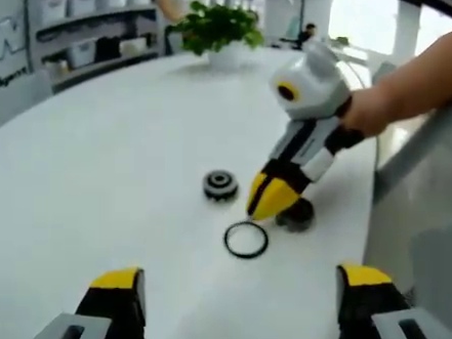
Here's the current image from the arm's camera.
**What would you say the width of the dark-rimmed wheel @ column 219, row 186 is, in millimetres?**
41 mm

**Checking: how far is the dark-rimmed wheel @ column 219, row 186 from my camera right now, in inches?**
10.0 in

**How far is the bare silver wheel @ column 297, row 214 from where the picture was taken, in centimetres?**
22.1 cm

